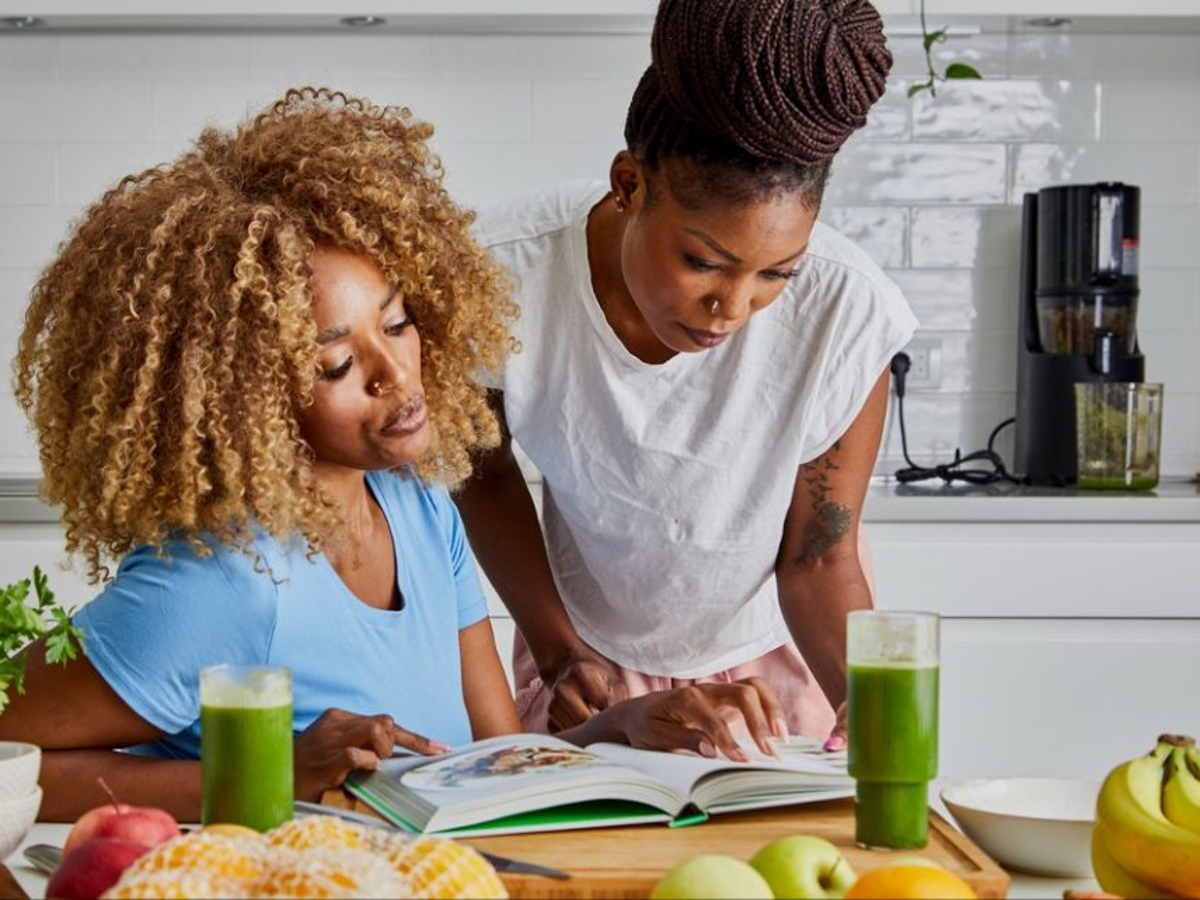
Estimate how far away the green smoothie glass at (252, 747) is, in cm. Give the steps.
Edges: (247, 665), (249, 829)
Actual size ≈ 10.3 cm
Apparent size = √((249 - 247)² + (829 - 665)²) = 164 px
Focal length ≈ 1660 px
Depth = focal length · actual size / apparent size = 1660 · 10.3 / 164 = 104.3 cm
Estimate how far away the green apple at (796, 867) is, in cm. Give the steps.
Edges: (750, 864), (851, 864)
Actual size ≈ 5.6 cm
Apparent size = 851 - 750 = 101 px
Depth = focal length · actual size / apparent size = 1660 · 5.6 / 101 = 92.0 cm
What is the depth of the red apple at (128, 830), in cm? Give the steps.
Edges: (70, 830), (180, 828)
Actual size ≈ 6.5 cm
Apparent size = √((180 - 70)² + (830 - 828)²) = 110 px
Depth = focal length · actual size / apparent size = 1660 · 6.5 / 110 = 98.1 cm
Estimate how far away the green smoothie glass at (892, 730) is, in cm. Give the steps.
Edges: (893, 611), (892, 850)
Actual size ≈ 15.5 cm
Apparent size = √((893 - 892)² + (850 - 611)²) = 239 px
Depth = focal length · actual size / apparent size = 1660 · 15.5 / 239 = 107.7 cm
